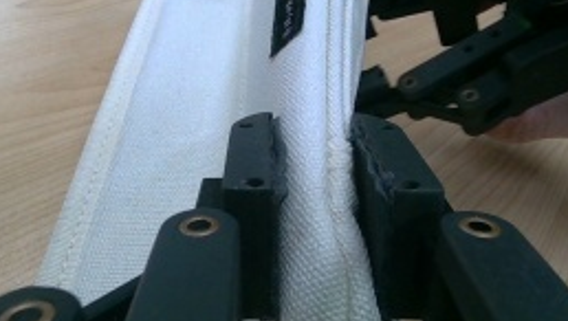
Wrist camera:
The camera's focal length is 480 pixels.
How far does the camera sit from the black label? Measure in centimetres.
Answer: 16.2
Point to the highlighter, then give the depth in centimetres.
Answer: Not found
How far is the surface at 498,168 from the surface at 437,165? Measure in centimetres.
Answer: 4.0
